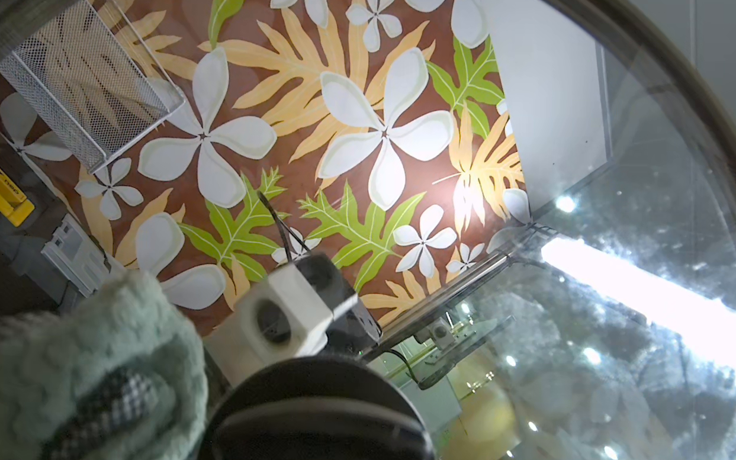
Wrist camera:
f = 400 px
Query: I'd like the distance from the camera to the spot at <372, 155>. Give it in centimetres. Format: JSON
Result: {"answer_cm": 74.3}
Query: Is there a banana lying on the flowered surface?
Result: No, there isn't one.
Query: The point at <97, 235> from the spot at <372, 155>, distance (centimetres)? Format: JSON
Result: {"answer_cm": 49.0}
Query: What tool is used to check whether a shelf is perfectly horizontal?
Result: A spirit level.
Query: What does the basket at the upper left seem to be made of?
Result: It seems to be made of metal wire mesh.
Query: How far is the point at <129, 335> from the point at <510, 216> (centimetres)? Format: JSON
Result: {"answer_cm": 88.6}
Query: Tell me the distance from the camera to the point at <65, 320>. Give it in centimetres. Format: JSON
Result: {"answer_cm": 10.1}
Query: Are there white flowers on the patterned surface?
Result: Yes, the patterned surface has several white flowers on it.
